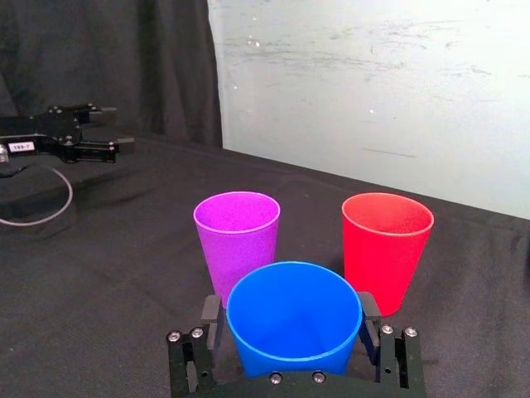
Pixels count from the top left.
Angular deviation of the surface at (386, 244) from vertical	8 deg
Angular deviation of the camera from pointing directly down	64 deg
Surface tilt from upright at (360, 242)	8 deg
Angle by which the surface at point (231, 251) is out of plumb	6 deg
